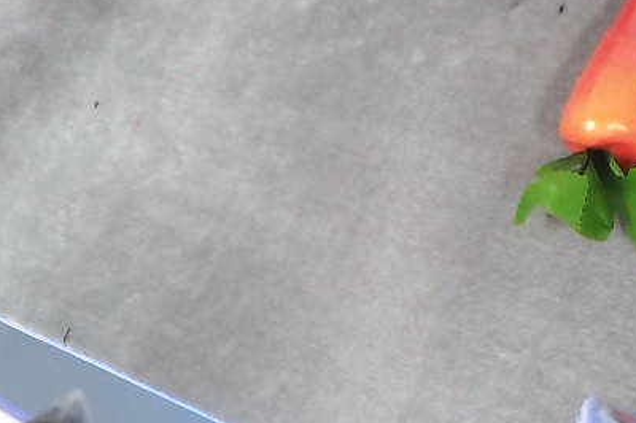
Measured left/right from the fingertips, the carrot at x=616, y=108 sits 0.11 metres right.
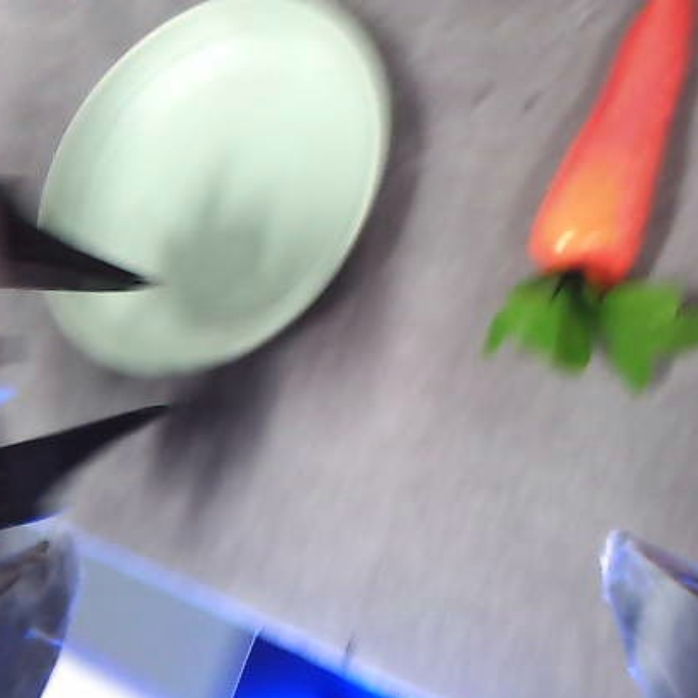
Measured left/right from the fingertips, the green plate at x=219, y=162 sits 0.07 metres left.
